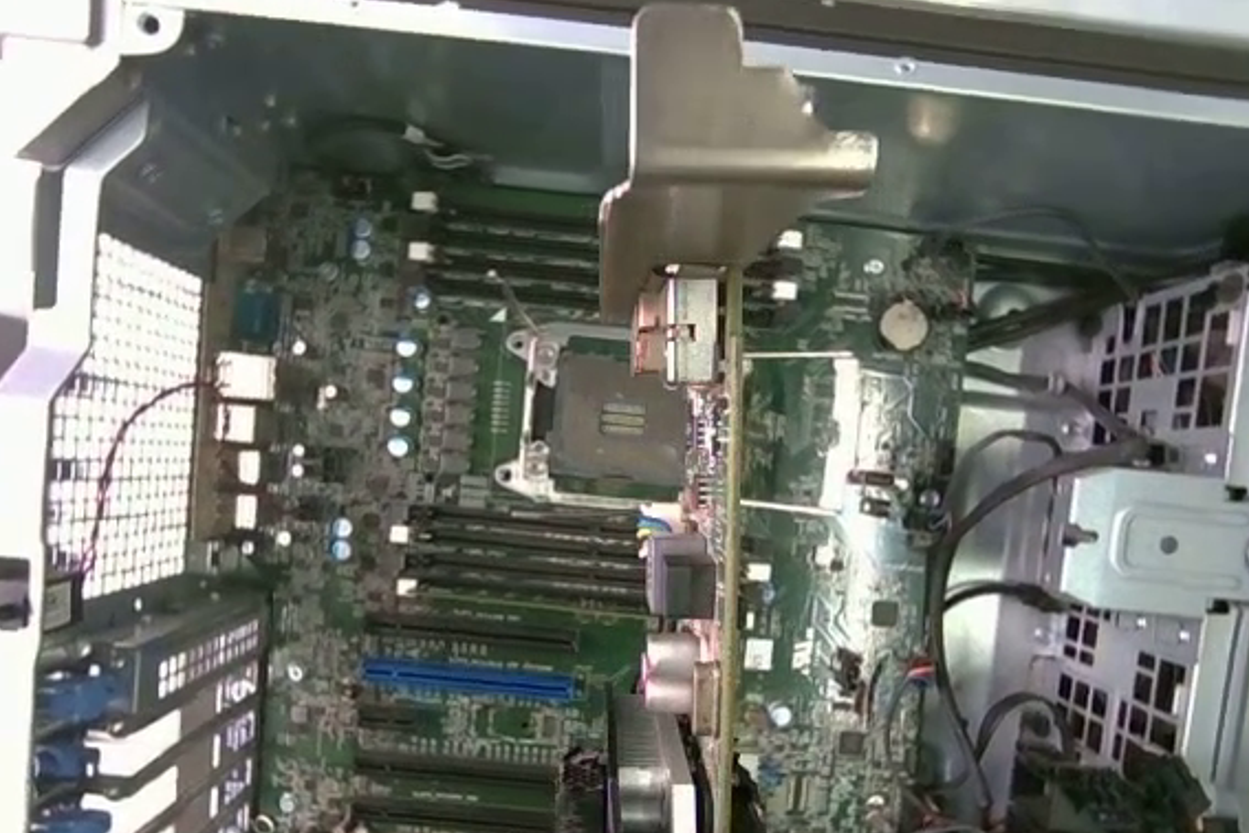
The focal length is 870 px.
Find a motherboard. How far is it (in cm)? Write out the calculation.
Location: (472, 490)
Edges: (233, 533), (922, 565)
Size in the image = sqrt((922 - 233)**2 + (565 - 533)**2) = 690 px
Real size ~ 29.1 cm
Distance from the camera = focal length * real size / size in the image = 870 * 29.1 / 690 = 36.7 cm
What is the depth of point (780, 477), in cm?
36.8
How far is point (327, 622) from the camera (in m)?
0.371
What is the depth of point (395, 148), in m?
0.326
